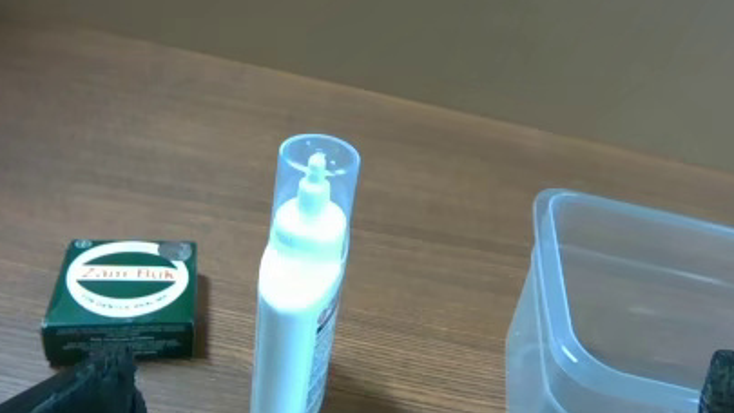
[request] Which side would I find the container seen at column 658, row 287 on relative to my fingers, left or right?
[reply] Right.
[request] Distance between end-effector fingertips and the bottle seen at column 303, row 259? A rough figure will do.
[reply] 5 in.
[request] Should you shift left or right to be lined up with the dark green box seen at column 122, row 305?
[reply] Left.
[request] How far forward must the end effector still travel before its fingertips draw level with the dark green box seen at column 122, row 305? A rough figure will do.
[reply] 6 in.
[request] How far must I push the gripper forward so the fingertips line up with the container seen at column 658, row 287? A rough figure will do.
[reply] 8 in.
